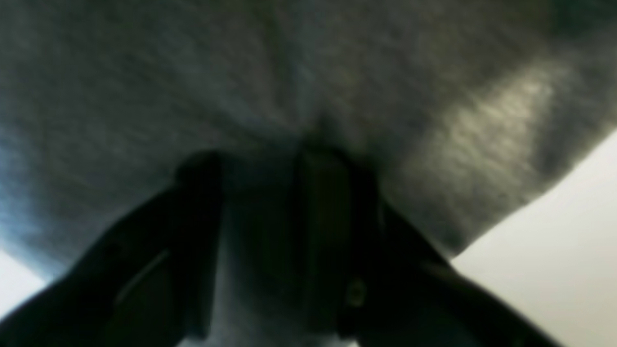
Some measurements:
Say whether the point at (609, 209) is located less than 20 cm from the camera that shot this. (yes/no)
Yes
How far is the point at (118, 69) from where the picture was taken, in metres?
About 0.110 m
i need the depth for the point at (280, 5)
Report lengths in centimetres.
About 11.1 cm
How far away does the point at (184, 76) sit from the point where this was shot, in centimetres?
About 11.1 cm
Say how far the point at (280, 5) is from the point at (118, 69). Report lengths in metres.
About 0.043 m
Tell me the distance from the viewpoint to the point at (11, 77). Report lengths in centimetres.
About 10.5 cm
